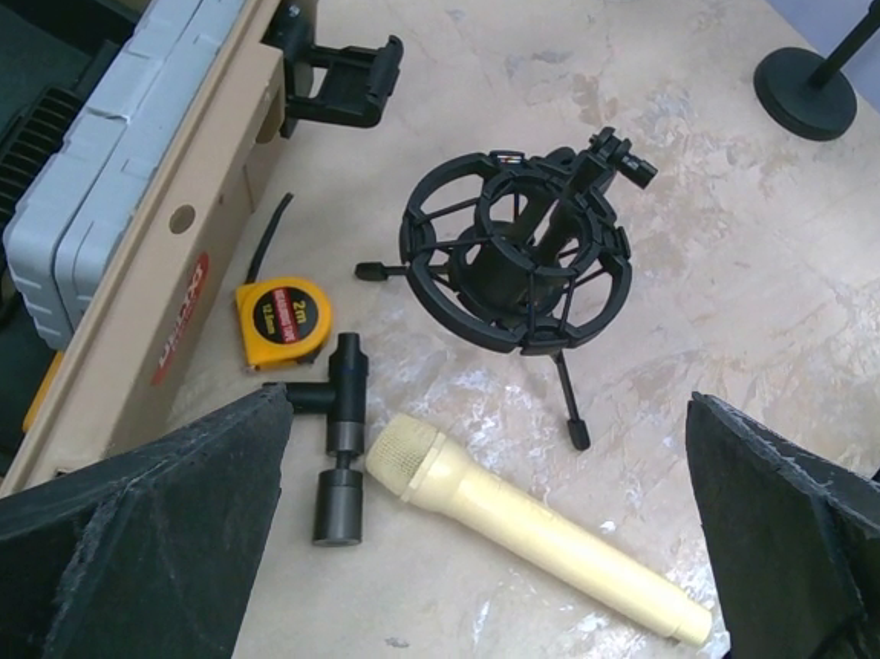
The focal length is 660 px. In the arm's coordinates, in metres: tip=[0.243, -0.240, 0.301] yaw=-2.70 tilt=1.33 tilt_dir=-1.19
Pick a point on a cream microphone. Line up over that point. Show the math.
Cream microphone: pixel (421, 464)
Going straight down, the gripper lands at: (400, 554)
Error right in the image ~ 0.005 m
Error up in the image ~ 0.043 m
Image right, in the arm's axes = (cos(yaw), sin(yaw)) = (cos(-2.70), sin(-2.70)) = (-0.904, -0.427)
Image up, in the arm's axes = (-sin(yaw), cos(yaw)) = (0.427, -0.904)
Move = error right * image right + error up * image up = 0.005 * (-0.904, -0.427) + 0.043 * (0.427, -0.904) = (0.014, -0.041) m
Goal = tip + move = (0.243, -0.240) + (0.014, -0.041) = (0.257, -0.281) m
Distance to move = sqrt(0.014**2 + (-0.041)**2) = 0.043 m
Lined up already (within 0.02 m)? 0.043 >= 0.02, so no
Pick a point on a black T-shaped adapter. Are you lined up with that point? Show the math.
Black T-shaped adapter: pixel (335, 398)
Going straight down, the gripper lands at: (400, 554)
Error right in the image ~ -0.049 m
Error up in the image ~ 0.086 m
Image right, in the arm's axes = (cos(yaw), sin(yaw)) = (cos(-2.70), sin(-2.70)) = (-0.904, -0.427)
Image up, in the arm's axes = (-sin(yaw), cos(yaw)) = (0.427, -0.904)
Move = error right * image right + error up * image up = -0.049 * (-0.904, -0.427) + 0.086 * (0.427, -0.904) = (0.081, -0.057) m
Goal = tip + move = (0.243, -0.240) + (0.081, -0.057) = (0.324, -0.297) m
Distance to move = sqrt(0.081**2 + (-0.057)**2) = 0.099 m
Lined up (within 0.02 m)? 0.099 >= 0.02, so no
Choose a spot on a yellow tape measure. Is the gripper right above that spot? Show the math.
Yellow tape measure: pixel (286, 315)
Going straight down, the gripper lands at: (400, 554)
Error right in the image ~ -0.085 m
Error up in the image ~ 0.138 m
Image right, in the arm's axes = (cos(yaw), sin(yaw)) = (cos(-2.70), sin(-2.70)) = (-0.904, -0.427)
Image up, in the arm's axes = (-sin(yaw), cos(yaw)) = (0.427, -0.904)
Move = error right * image right + error up * image up = -0.085 * (-0.904, -0.427) + 0.138 * (0.427, -0.904) = (0.136, -0.088) m
Goal = tip + move = (0.243, -0.240) + (0.136, -0.088) = (0.379, -0.328) m
Distance to move = sqrt(0.136**2 + (-0.088)**2) = 0.162 m
Lined up (within 0.02 m)? 0.162 >= 0.02, so no
